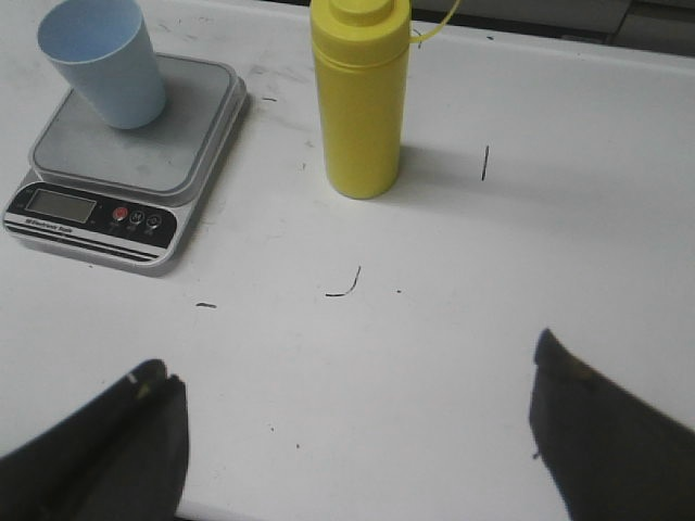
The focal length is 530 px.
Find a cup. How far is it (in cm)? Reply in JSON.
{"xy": [95, 40], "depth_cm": 40.7}
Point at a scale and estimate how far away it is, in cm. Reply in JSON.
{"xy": [106, 195], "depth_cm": 42.9}
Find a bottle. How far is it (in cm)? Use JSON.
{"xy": [361, 37], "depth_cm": 30.0}
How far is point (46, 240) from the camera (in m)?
0.41
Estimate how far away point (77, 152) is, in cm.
43.0
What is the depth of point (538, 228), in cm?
42.3
